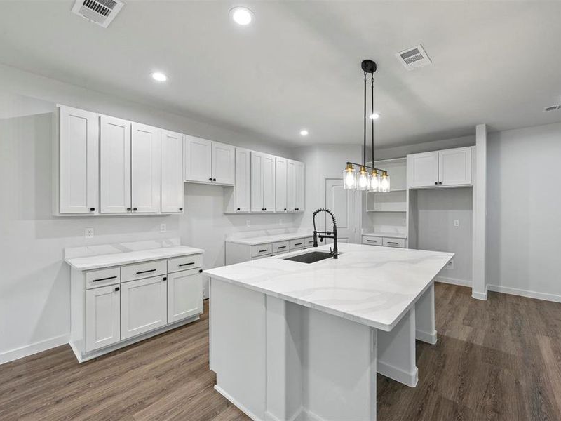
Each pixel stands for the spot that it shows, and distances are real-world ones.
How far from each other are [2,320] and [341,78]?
3.85 meters

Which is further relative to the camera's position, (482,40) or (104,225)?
(104,225)

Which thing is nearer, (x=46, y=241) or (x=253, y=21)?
(x=253, y=21)

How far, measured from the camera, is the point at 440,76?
8.38 feet

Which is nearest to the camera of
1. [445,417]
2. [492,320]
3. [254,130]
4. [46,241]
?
[445,417]

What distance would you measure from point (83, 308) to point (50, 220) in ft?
3.20

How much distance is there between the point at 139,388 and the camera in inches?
81.1

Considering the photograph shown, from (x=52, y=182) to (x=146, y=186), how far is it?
84 centimetres

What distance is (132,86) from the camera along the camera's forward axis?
2789 mm

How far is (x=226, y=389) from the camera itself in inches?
77.2

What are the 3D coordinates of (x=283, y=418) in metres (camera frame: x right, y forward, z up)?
(0.02, 1.59, -1.24)

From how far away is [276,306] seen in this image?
1.62 metres

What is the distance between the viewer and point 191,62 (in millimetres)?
2332

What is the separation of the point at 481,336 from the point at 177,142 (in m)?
4.16

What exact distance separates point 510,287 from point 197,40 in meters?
5.55

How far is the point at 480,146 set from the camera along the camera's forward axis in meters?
4.06

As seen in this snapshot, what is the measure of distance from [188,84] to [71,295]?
2466 mm

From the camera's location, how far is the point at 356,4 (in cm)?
168

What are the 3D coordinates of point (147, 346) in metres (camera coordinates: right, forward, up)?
(-1.33, 2.67, -1.37)

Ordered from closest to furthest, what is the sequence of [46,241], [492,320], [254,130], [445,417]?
[445,417] < [46,241] < [492,320] < [254,130]

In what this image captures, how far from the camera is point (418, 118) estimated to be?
12.3 ft

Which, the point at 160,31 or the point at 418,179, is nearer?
the point at 160,31

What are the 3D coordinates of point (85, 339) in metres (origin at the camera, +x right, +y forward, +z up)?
(-1.71, 2.35, -1.13)
